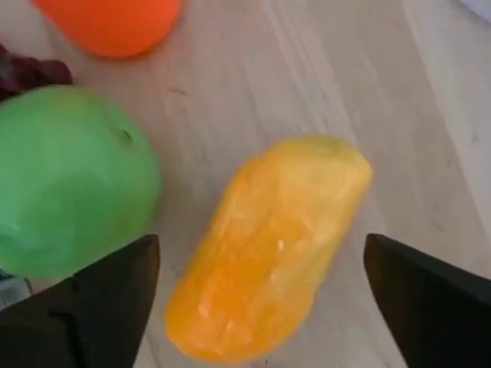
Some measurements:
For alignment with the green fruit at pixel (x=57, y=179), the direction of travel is left.
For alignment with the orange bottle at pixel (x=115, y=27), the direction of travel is left.
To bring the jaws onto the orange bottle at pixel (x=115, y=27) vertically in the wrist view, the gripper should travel 7.2cm up.
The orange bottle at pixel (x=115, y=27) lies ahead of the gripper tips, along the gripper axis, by 8.4cm.
